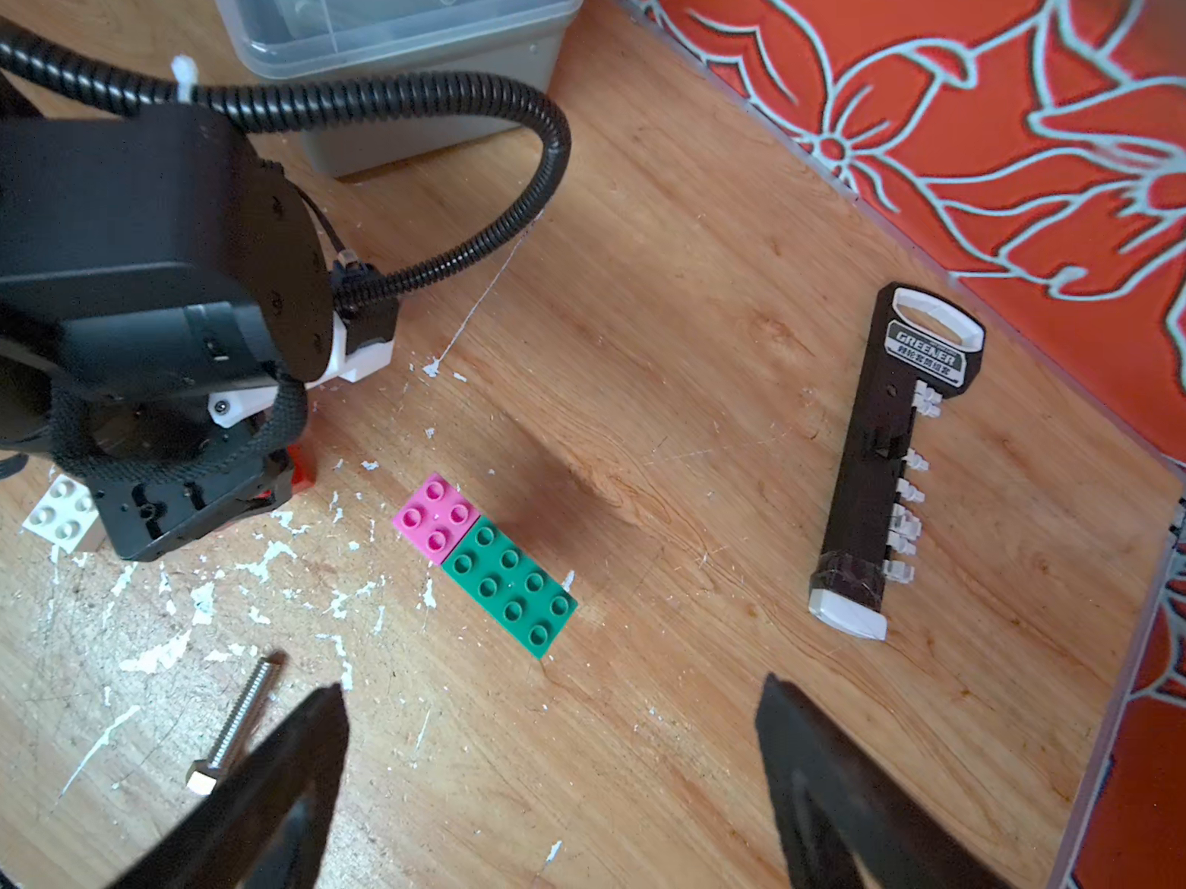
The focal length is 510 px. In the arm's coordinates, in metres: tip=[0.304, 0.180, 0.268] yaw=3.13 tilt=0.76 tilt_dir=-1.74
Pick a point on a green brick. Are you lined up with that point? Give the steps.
Green brick: at (510, 585)
Going straight down, the gripper lands at: (508, 632)
Offset right in the image: about 0.001 m
Offset up in the image: about 0.020 m
Image right, in the arm's axes = (cos(yaw), sin(yaw)) = (cos(3.13), sin(3.13)) = (-1.000, 0.012)
Image up, in the arm's axes = (-sin(yaw), cos(yaw)) = (-0.012, -1.000)
Move = offset right * image right + offset up * image up = 0.001 * (-1.000, 0.012) + 0.020 * (-0.012, -1.000) = (-0.001, -0.020) m
New position = tip + move = (0.304, 0.180) + (-0.001, -0.020) = (0.303, 0.160) m
Length of the move = sqrt((-0.001)^2 + (-0.020)^2) = 0.02002 m
Lined up (within 0.02 m)? 0.02002 >= 0.02, so no
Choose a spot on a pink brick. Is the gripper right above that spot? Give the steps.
Pink brick: at (435, 518)
Going straight down, the gripper lands at: (508, 632)
Offset right in the image: about -0.038 m
Offset up in the image: about 0.050 m
Image right, in the arm's axes = (cos(yaw), sin(yaw)) = (cos(3.13), sin(3.13)) = (-1.000, 0.012)
Image up, in the arm's axes = (-sin(yaw), cos(yaw)) = (-0.012, -1.000)
Move = offset right * image right + offset up * image up = -0.038 * (-1.000, 0.012) + 0.050 * (-0.012, -1.000) = (0.037, -0.050) m
New position = tip + move = (0.304, 0.180) + (0.037, -0.050) = (0.341, 0.130) m
Length of the move = sqrt(0.037^2 + (-0.050)^2) = 0.062 m
Lined up (within 0.02 m)? 0.062 >= 0.02, so no
